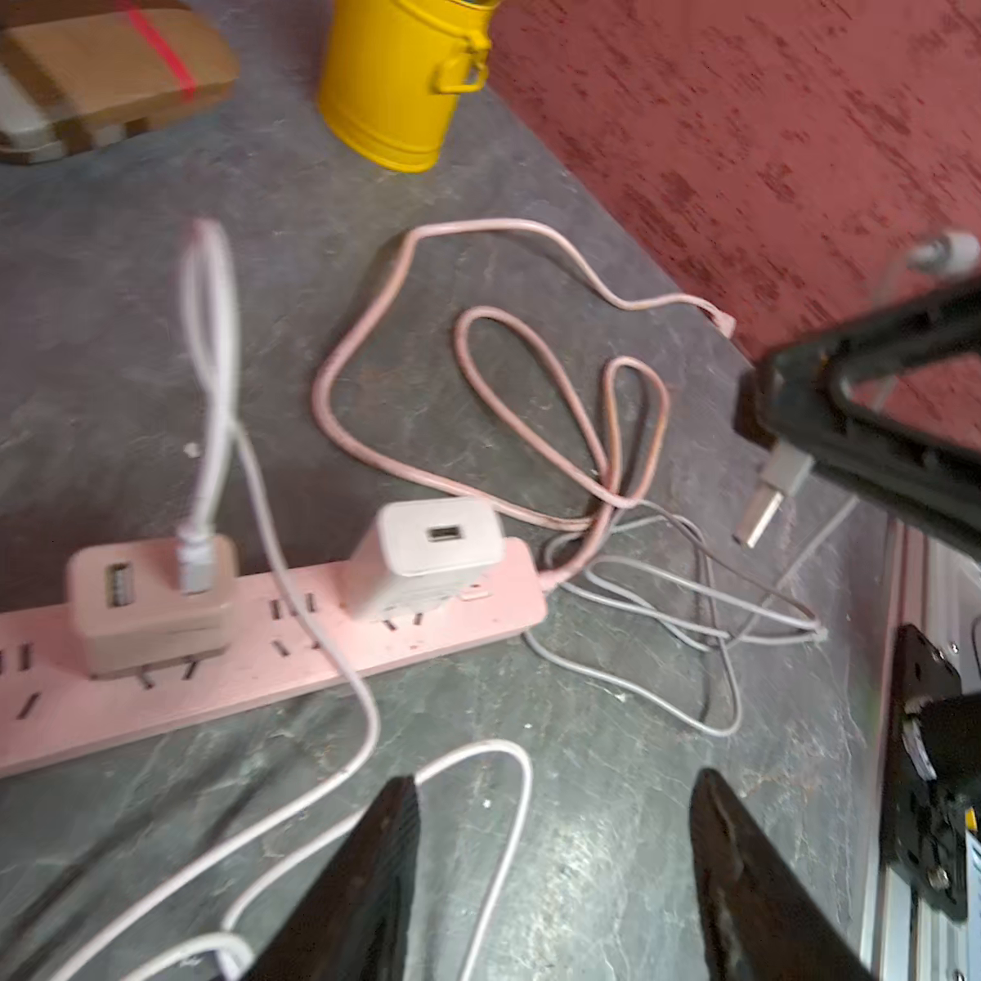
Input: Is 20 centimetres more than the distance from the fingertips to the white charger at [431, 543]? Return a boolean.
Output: True
